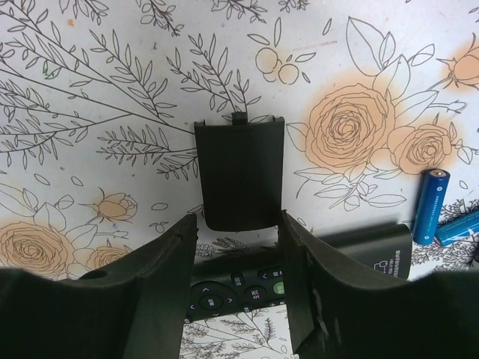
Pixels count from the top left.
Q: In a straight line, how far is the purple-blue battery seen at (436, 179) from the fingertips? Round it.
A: Looks like 0.10 m.
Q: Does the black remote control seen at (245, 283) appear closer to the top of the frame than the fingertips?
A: No.
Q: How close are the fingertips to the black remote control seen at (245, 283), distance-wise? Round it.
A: I'd put it at 0.04 m.
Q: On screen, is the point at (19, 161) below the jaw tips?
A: No.
